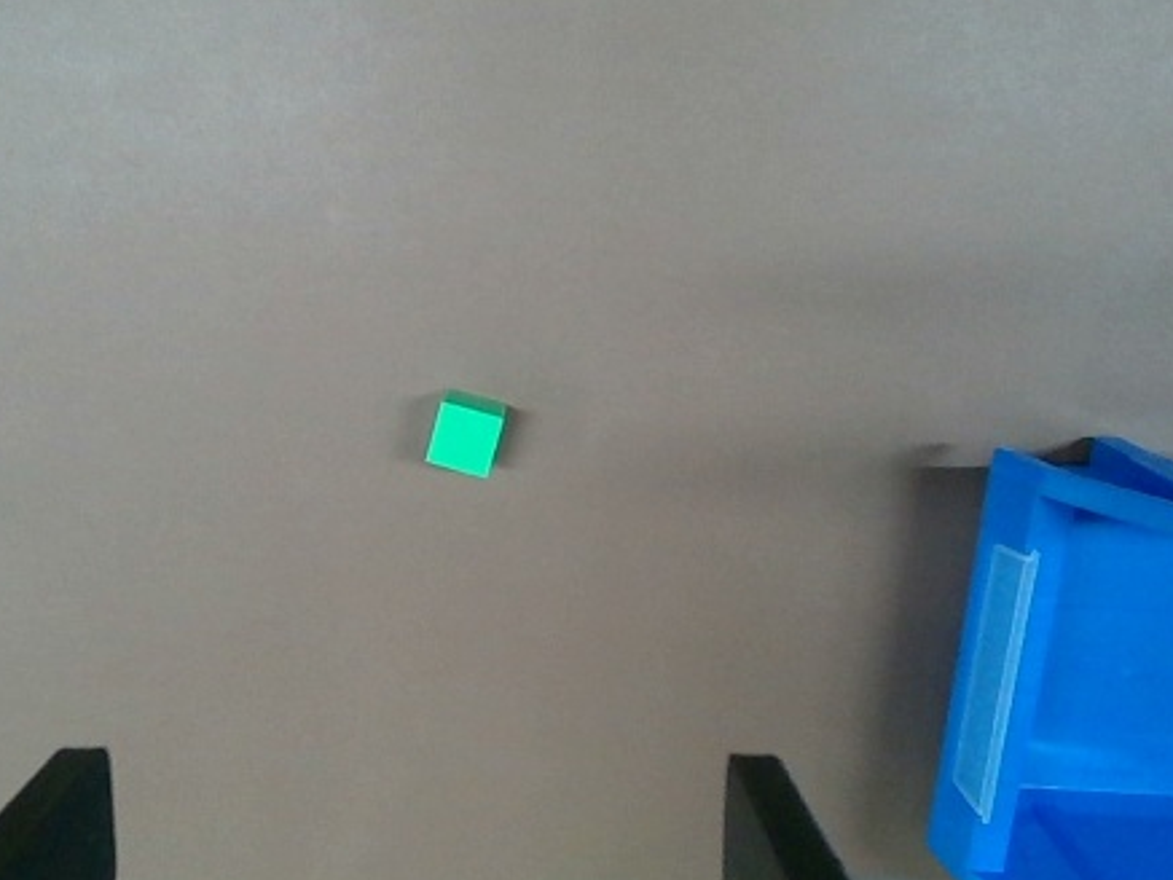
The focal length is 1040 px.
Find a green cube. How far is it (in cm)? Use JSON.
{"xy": [468, 422], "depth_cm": 55.9}
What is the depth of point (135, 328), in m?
0.590
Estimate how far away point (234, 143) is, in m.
0.563
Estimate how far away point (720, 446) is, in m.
0.587
